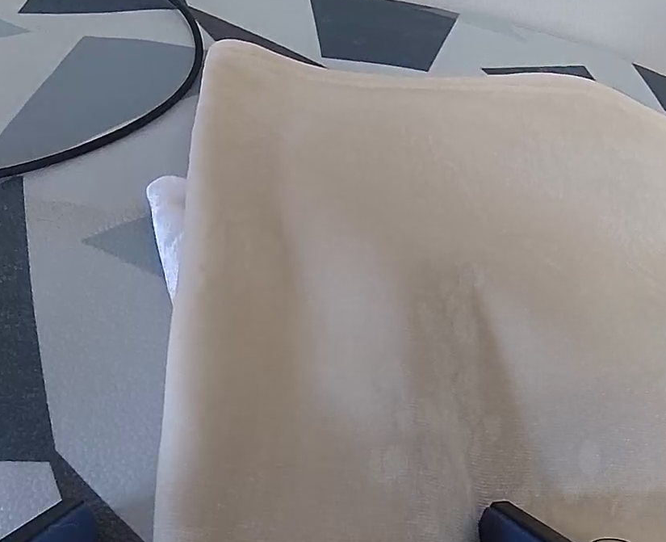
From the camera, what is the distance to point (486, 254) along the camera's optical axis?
0.208 m

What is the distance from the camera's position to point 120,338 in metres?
0.184

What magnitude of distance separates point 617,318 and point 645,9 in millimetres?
366

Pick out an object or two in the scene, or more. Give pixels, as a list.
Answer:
- black cable (90, 144)

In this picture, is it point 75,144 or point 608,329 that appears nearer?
point 608,329

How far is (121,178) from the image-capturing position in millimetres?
236

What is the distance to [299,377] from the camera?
15.9cm

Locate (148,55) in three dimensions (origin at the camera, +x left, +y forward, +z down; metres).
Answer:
(0.098, 0.308, -0.122)

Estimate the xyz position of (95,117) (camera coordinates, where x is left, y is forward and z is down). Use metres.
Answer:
(0.110, 0.264, -0.076)

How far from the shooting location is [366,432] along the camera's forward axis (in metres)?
0.154

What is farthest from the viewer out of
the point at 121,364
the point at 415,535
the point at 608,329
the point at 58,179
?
the point at 58,179

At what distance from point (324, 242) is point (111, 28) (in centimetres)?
23.3

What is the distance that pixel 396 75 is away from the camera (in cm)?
33.0

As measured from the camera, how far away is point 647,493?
0.525ft

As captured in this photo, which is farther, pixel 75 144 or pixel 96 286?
pixel 75 144

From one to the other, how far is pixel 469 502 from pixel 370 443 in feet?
0.103

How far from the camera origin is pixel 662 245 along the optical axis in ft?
0.771

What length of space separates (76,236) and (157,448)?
94 millimetres
